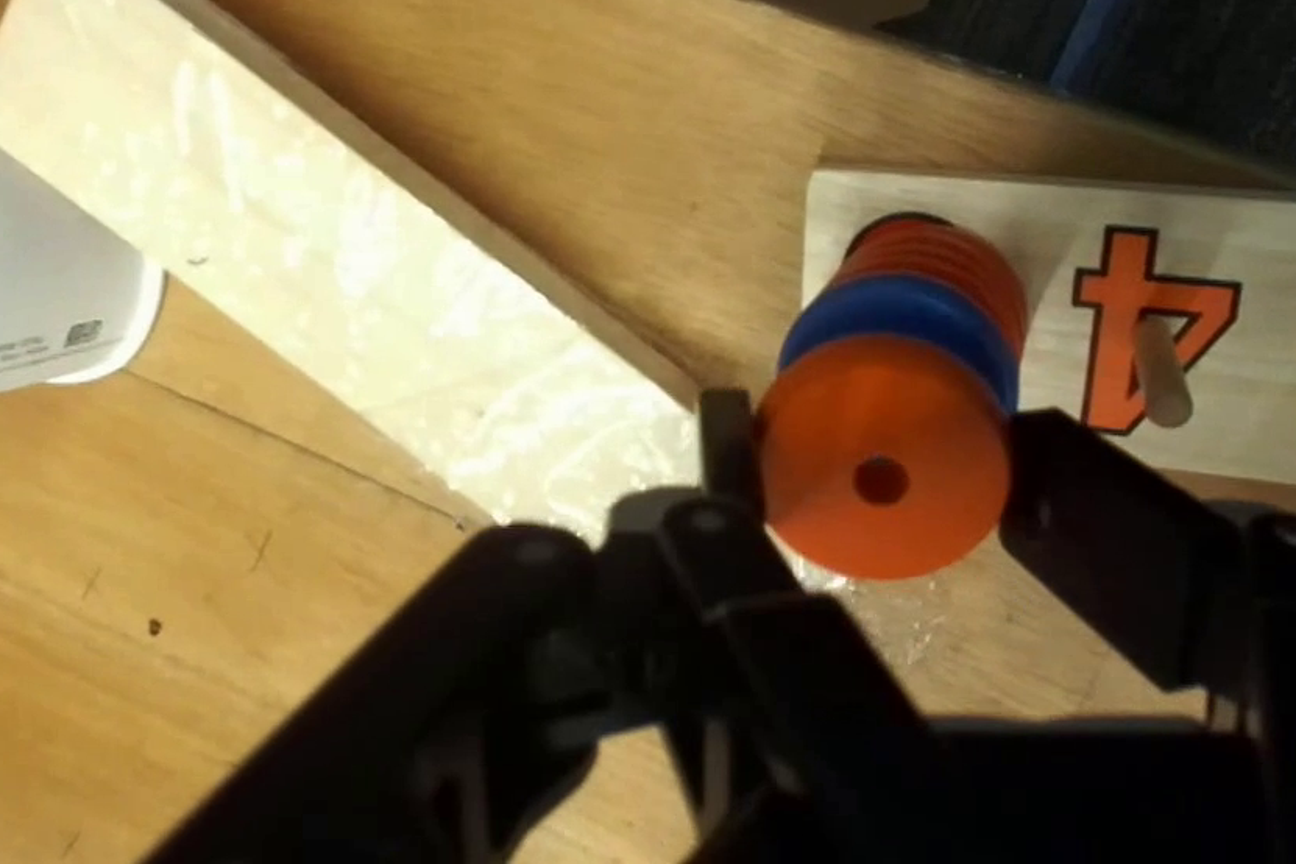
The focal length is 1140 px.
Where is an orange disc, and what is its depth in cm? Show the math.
Location: (888, 420)
Edges: (873, 335), (894, 578)
Size in pixels = √((894 − 873)² + (578 − 335)²) = 244 px
Real size ≈ 3.5 cm
Distance from the camera = focal length × real size / size in pixels = 1140 × 3.5 / 244 = 16.4 cm
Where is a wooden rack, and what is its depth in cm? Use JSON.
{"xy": [1285, 365], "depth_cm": 20.9}
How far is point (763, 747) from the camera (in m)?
0.088
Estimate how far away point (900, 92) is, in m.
0.226
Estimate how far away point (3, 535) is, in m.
0.340
